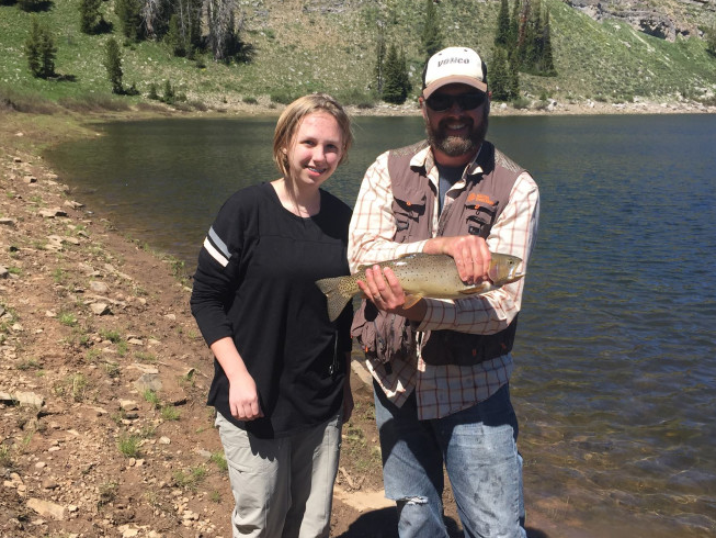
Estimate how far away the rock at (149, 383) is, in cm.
709.8
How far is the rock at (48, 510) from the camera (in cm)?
452.7
